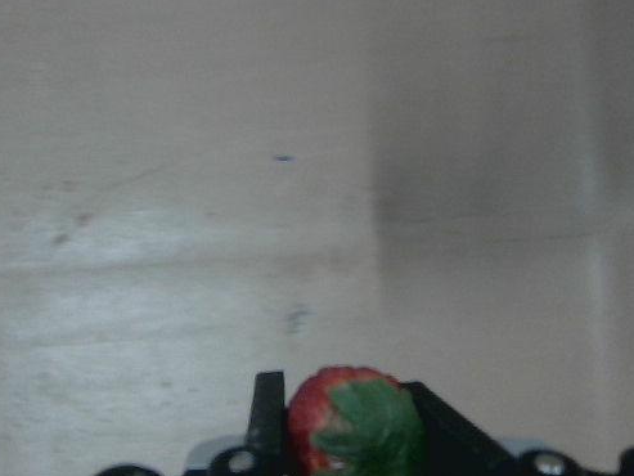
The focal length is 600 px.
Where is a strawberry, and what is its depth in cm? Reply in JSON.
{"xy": [355, 426], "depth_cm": 12.6}
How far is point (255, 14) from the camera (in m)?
0.222
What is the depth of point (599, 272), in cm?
22.5
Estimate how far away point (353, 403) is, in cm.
12.9
